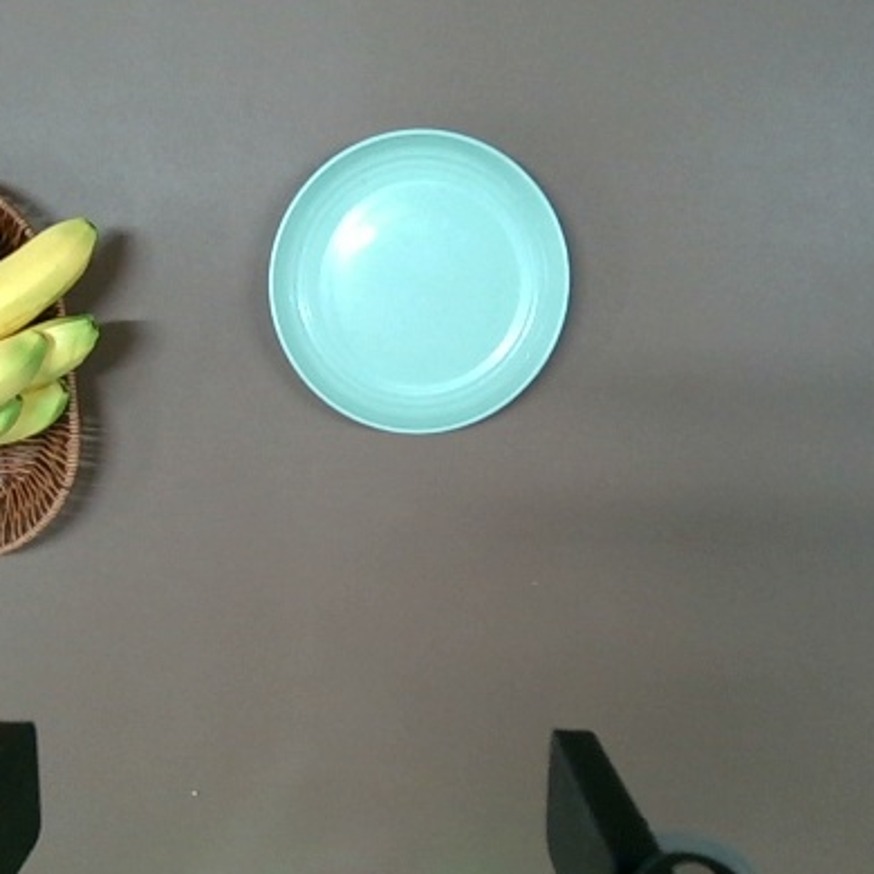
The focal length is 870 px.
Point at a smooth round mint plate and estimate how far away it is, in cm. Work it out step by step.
Location: (420, 279)
Edge pixels: (419, 131), (419, 431)
Size in the image = 431 - 131 = 300 px
Physical size: about 19.7 cm
Depth = focal length * physical size / size in the image = 870 * 19.7 / 300 = 57.1 cm
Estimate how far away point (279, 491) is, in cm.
64.0
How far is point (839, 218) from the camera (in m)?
0.567
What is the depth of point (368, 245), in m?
0.590
